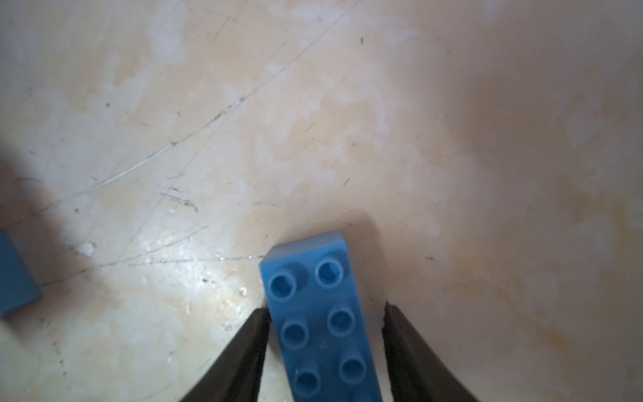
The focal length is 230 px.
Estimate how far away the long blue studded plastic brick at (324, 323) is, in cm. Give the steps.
Actual size ≈ 3.0 cm
Opposite edges: (278, 334), (361, 315)
Apparent size = sqrt((361 - 278)^2 + (334 - 315)^2) = 85 px
Distance = focal length * actual size / apparent size = 230 * 3.0 / 85 = 8.1 cm
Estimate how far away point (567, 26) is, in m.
0.10
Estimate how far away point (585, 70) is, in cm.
9.8
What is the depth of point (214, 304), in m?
0.10
